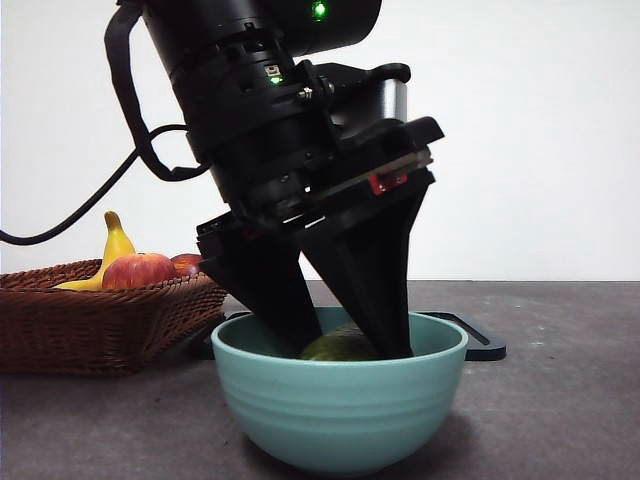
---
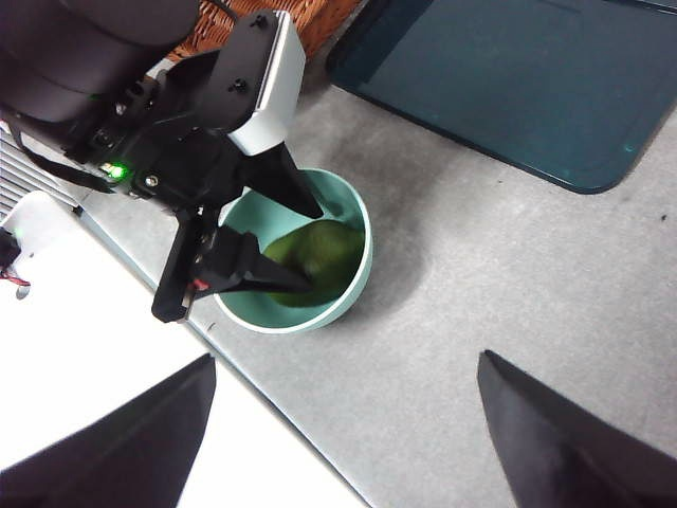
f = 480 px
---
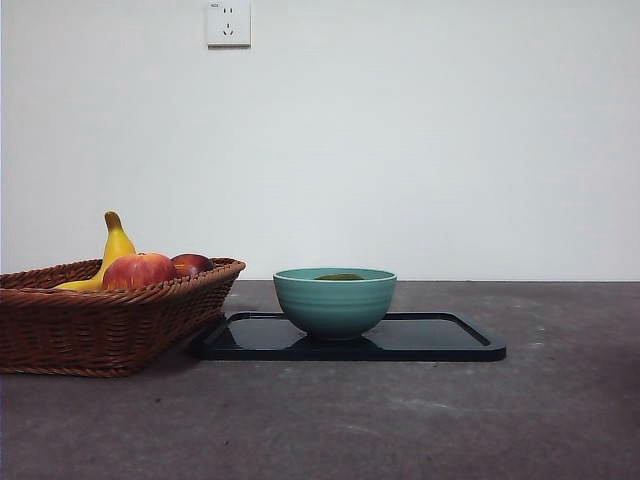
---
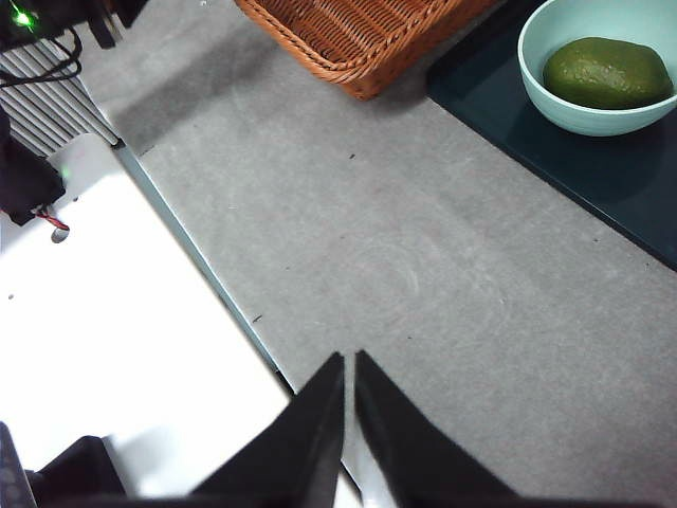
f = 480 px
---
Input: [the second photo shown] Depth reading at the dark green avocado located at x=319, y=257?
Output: 31.3 cm
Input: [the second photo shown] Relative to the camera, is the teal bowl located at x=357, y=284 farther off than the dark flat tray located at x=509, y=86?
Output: no
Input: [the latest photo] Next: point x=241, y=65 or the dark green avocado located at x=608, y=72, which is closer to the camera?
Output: the dark green avocado located at x=608, y=72
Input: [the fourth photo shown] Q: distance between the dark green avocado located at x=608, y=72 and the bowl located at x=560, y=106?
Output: 3.8 cm
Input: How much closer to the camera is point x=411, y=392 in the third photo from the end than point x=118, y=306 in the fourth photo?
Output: 8.6 cm
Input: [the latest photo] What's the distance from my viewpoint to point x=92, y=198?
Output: 46.1 cm
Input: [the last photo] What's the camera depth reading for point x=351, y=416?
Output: 32.0 cm
